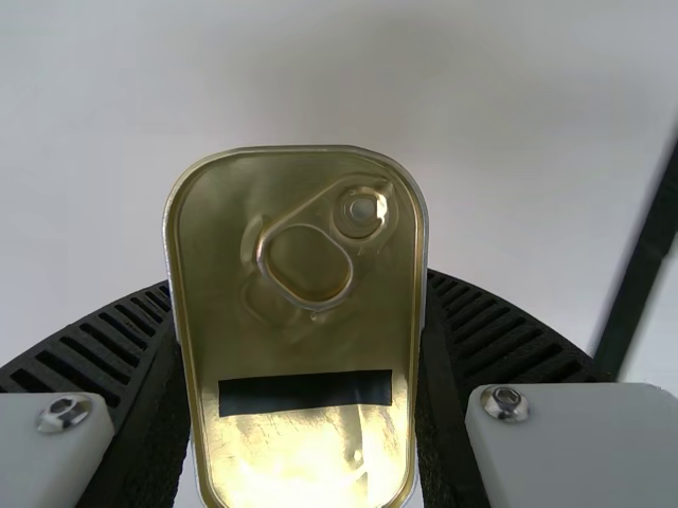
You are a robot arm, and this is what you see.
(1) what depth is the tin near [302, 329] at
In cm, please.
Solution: 8.9cm
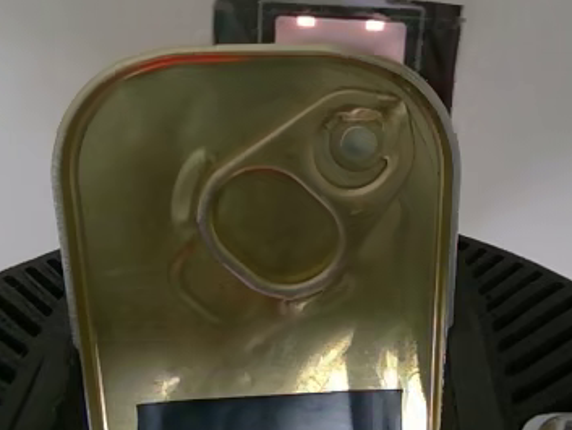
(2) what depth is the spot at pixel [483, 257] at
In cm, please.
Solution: 10.3cm
